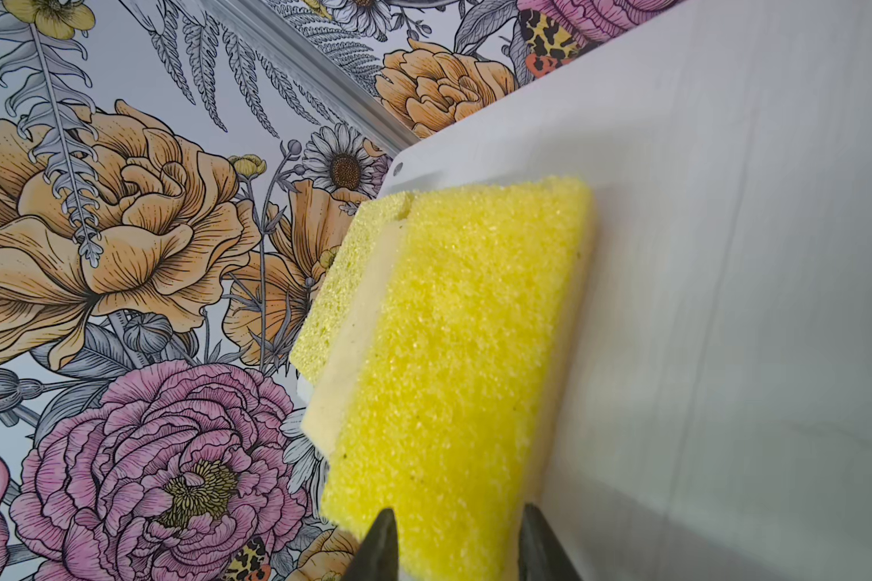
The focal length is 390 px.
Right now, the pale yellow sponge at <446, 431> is 3.2 cm from the gripper tips.
